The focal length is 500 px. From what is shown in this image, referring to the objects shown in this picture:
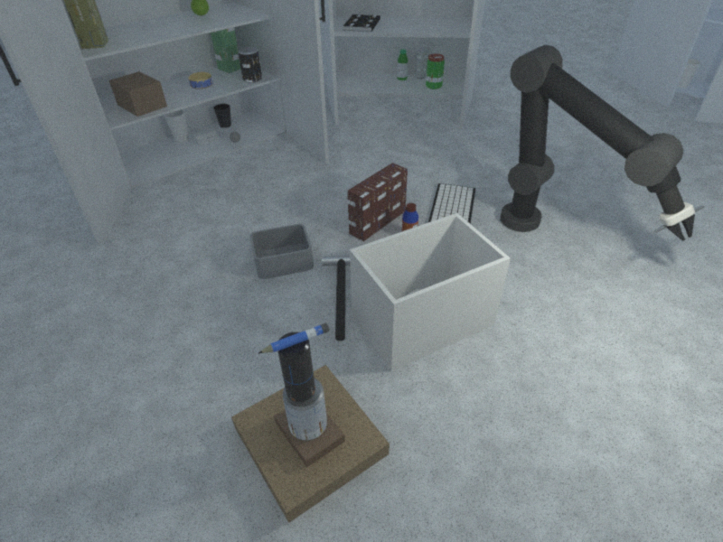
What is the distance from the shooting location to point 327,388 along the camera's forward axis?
1.060 metres

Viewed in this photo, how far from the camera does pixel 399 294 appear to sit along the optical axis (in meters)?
1.301

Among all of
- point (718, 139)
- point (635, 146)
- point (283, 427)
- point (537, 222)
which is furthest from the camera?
point (718, 139)

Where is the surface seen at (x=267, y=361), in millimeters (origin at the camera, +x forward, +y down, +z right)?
(1172, 215, -223)

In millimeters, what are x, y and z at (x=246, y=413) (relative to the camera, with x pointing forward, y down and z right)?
(1018, 293, -237)

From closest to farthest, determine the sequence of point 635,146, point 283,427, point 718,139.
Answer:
point 283,427 < point 635,146 < point 718,139

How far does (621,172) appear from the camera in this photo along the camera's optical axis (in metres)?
1.786

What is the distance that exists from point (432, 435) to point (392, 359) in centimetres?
18.7

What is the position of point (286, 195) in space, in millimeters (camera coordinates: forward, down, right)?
(1706, -260, -257)

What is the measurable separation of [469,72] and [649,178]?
0.969 metres

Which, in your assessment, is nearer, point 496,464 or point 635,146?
point 496,464

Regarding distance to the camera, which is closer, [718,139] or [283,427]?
[283,427]

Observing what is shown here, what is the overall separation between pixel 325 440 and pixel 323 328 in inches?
10.37

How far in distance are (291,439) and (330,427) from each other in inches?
3.03

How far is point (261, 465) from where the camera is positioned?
0.933 meters

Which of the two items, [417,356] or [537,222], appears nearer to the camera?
[417,356]

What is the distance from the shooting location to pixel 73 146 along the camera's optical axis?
4.502ft

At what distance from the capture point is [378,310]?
1.093 meters

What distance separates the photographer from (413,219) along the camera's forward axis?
57.07 inches

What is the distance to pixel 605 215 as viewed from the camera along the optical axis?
1.589 m

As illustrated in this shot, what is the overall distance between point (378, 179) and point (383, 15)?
4.113 ft

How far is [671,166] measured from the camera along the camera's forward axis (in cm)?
113.2

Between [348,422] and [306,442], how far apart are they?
0.099m
